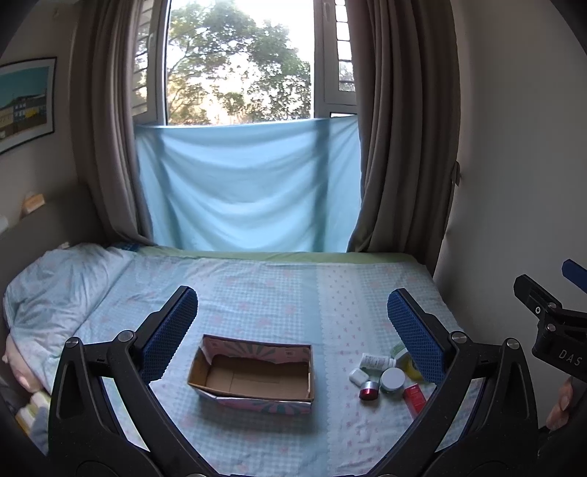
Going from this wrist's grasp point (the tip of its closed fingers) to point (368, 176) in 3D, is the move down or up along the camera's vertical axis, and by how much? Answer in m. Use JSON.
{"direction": "up", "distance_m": 0.245}

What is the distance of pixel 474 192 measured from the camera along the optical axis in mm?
740

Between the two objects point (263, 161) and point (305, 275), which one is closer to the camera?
point (305, 275)

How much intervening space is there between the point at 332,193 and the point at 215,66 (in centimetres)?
95.5

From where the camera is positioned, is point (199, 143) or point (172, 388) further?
point (199, 143)

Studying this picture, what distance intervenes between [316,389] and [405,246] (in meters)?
0.86

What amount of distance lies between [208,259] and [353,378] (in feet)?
2.69

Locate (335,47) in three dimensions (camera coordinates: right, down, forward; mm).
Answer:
(208, -877, 848)

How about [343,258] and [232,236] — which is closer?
[343,258]

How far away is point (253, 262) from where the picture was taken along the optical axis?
3.332 feet

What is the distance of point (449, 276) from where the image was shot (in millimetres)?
909

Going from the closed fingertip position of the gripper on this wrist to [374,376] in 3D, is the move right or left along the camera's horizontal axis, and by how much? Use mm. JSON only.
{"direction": "right", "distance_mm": 236}

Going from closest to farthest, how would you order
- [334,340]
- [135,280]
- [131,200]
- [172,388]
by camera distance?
[172,388], [334,340], [135,280], [131,200]

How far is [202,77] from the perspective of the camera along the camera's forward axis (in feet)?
3.15

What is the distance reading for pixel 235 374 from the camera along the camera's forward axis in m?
0.54

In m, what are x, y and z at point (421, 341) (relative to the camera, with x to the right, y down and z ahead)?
(0.056, 0.051, 0.078)

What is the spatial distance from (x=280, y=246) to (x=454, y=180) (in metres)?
1.01

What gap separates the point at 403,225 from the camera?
1024 mm

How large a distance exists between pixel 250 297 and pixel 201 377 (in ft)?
1.27

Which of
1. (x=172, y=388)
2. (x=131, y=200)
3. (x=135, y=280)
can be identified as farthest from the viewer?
(x=131, y=200)

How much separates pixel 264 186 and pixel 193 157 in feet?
1.42

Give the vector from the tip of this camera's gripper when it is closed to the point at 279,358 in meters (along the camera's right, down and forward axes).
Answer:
(-0.042, 0.352, 0.438)

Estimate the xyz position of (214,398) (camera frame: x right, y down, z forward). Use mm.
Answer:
(-193, 422, 403)

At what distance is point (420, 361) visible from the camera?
0.242ft

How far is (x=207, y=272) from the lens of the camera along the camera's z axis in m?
0.95

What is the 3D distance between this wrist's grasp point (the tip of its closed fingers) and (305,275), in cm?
83.3

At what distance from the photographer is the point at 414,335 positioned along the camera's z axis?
3.30 inches
